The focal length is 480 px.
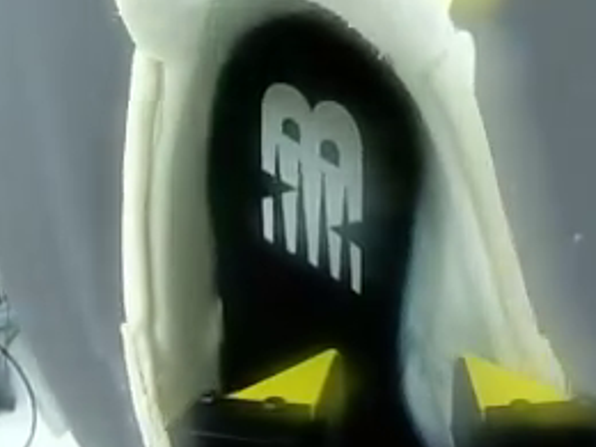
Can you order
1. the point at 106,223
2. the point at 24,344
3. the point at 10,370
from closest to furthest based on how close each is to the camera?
the point at 106,223
the point at 24,344
the point at 10,370

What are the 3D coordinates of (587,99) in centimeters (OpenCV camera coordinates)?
(10.3, -4.4, 14.7)

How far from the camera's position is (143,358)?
100 mm

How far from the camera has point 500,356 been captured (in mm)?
103

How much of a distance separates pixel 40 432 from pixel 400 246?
1.070 meters

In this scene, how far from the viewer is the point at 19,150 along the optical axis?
0.638ft

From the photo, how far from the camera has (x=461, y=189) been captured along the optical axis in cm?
8.5

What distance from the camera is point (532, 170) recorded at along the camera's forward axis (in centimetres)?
15.6

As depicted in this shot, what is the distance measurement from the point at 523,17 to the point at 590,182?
0.066 metres

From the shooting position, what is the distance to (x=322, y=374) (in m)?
0.106

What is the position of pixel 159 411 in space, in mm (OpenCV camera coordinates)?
(-31, 40, 96)

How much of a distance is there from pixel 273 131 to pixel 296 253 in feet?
0.117

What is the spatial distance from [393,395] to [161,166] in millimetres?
91

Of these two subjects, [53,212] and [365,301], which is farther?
[53,212]

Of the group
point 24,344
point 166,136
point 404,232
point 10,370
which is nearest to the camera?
point 166,136

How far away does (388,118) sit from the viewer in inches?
4.89

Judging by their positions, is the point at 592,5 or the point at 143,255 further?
the point at 592,5

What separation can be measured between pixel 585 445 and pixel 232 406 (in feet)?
0.228

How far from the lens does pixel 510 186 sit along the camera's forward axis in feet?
0.522

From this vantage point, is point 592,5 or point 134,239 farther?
point 592,5

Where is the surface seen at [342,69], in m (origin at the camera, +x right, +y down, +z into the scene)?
(0.011, -0.040, 0.121)

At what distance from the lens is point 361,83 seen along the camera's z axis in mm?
121

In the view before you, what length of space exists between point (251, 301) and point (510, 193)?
0.096 meters
